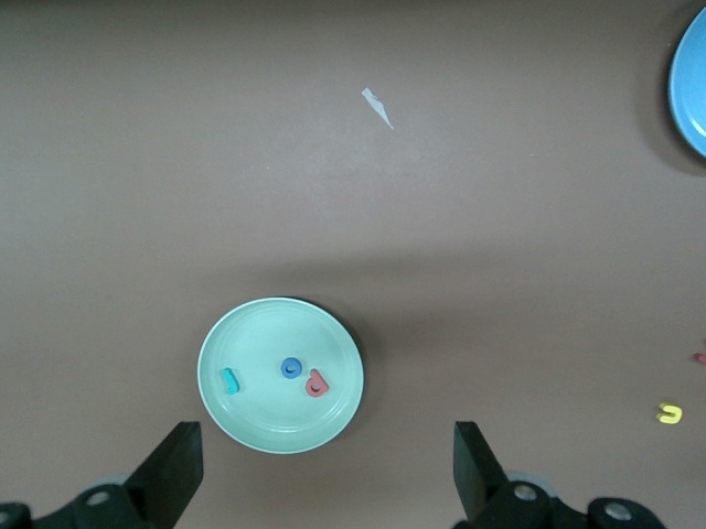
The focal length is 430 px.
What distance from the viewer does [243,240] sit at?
50.9cm

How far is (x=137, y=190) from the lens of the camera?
50.1 centimetres

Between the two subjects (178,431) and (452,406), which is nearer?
(178,431)

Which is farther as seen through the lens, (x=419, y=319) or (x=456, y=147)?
(x=419, y=319)

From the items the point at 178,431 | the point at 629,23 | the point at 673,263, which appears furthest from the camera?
the point at 673,263

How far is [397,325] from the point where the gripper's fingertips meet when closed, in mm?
364

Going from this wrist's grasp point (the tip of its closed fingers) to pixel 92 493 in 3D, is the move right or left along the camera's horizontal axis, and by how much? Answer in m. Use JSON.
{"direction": "left", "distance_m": 0.054}

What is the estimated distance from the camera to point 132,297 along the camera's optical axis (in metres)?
0.522

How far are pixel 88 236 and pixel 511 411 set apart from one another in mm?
564

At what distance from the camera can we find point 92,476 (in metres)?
0.563

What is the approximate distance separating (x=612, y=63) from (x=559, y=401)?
1.320 ft

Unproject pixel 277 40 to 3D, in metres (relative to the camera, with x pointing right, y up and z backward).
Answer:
(-0.088, 0.255, -0.472)

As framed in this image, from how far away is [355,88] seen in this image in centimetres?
48.0

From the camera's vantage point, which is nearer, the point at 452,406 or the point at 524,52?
the point at 524,52

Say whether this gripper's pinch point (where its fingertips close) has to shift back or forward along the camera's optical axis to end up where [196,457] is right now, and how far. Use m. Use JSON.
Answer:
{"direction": "back", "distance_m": 0.018}

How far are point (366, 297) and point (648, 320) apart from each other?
0.345 meters

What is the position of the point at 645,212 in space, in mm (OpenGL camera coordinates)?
(339, 67, -496)

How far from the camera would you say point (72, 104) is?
486 mm

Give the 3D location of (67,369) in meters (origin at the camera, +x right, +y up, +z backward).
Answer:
(-0.367, -0.128, -0.539)

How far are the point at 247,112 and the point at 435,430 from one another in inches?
17.67

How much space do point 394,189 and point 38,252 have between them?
438 millimetres

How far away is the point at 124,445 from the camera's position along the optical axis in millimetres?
555

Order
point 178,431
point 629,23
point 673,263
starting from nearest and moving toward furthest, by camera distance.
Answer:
point 178,431
point 629,23
point 673,263

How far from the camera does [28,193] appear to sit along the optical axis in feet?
1.652

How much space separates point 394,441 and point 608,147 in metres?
0.438

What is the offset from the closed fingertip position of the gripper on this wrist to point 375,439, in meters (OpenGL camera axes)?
(0.035, -0.156, -0.383)

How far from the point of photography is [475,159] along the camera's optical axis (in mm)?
490
